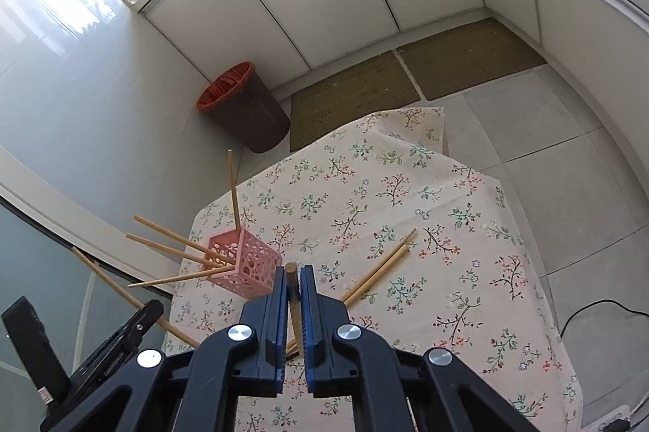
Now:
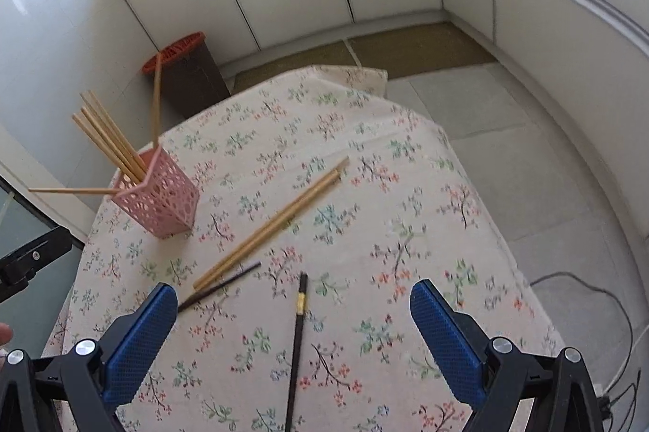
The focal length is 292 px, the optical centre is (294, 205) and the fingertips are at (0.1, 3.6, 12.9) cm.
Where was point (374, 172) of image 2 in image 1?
[438, 244]
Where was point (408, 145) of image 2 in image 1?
[468, 213]
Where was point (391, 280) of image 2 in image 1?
[448, 346]
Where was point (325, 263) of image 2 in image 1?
[397, 331]
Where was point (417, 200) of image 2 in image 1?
[474, 272]
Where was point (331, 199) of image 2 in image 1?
[401, 271]
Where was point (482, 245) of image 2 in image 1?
[524, 314]
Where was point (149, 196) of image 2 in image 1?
[241, 277]
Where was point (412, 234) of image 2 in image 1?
[468, 306]
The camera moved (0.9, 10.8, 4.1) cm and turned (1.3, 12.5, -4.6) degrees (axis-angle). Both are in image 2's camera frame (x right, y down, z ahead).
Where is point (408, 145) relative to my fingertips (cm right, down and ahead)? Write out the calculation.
In image 1: (468, 213)
Lens distortion: too large to triangulate
Depth ≈ 33.1 cm
Right of the camera ≈ 13.8 cm
Down from the camera ≈ -7.4 cm
Offset = (right, down, depth) − fingertips = (13.8, -7.4, 33.1) − (0.1, 3.6, 12.9) = (13.7, -11.0, 20.2) cm
Between the fingers? no
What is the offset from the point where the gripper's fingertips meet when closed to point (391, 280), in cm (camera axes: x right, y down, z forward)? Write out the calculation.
In image 1: (448, 346)
Lens distortion: too large to triangulate
Depth ≈ 25.2 cm
Right of the camera ≈ 8.9 cm
Down from the camera ≈ 6.9 cm
Offset = (right, down, depth) − fingertips = (8.9, 6.9, 25.2) − (0.1, 3.6, 12.9) = (8.8, 3.3, 12.3) cm
Between the fingers? no
